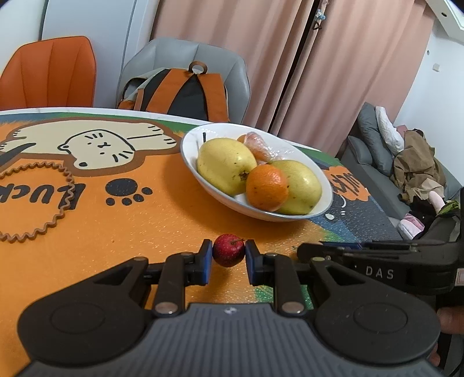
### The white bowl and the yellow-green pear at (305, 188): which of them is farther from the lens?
white bowl

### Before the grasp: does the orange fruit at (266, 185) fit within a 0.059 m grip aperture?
yes

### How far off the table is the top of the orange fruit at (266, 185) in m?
0.068

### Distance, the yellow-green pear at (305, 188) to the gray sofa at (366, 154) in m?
1.899

